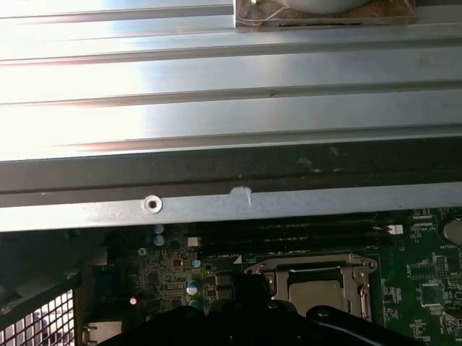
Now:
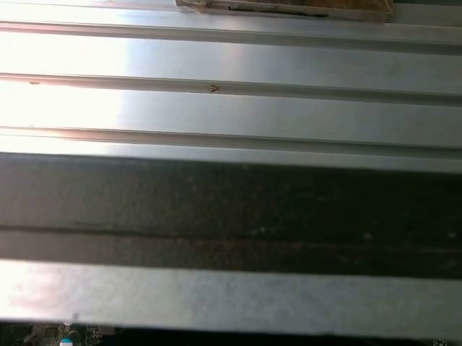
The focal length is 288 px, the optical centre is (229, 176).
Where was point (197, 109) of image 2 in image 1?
[260, 113]
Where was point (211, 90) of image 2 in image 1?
[270, 95]
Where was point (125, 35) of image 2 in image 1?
[192, 55]
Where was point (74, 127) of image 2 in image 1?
[158, 138]
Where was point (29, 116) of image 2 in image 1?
[118, 132]
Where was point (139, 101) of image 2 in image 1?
[210, 110]
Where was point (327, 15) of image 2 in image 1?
[361, 23]
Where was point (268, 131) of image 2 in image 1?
[321, 125]
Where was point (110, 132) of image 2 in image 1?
[189, 139]
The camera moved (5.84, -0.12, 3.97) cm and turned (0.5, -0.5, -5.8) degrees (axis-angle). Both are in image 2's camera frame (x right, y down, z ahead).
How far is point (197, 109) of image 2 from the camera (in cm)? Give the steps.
Match in image 1: (260, 113)
Lens distortion: small
Corrected for the turn = (260, 113) rotated by (-0.5, 0.5, 5.8) degrees = (269, 119)
Disparity in x = 269 - 197 = 72 px
Pixels from centre = 269 - 229 = 40 px
Depth = (focal length * move right - pixels from centre * move ahead) / disparity = (288 * 5.84 - 40 * 3.97) / 72 = (1681.92 - 158.8) / 72 = 1523.12 / 72 = 21.2 cm
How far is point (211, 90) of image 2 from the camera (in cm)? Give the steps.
Match in image 1: (270, 95)
Lens distortion: small
Corrected for the turn = (270, 95) rotated by (-0.5, 0.5, 5.8) degrees = (280, 102)
Disparity in x = 280 - 211 = 69 px
Pixels from centre = 280 - 229 = 51 px
Depth = (focal length * move right - pixels from centre * move ahead) / disparity = (288 * 5.84 - 51 * 3.97) / 69 = (1681.92 - 202.47) / 69 = 1479.45 / 69 = 21.4 cm
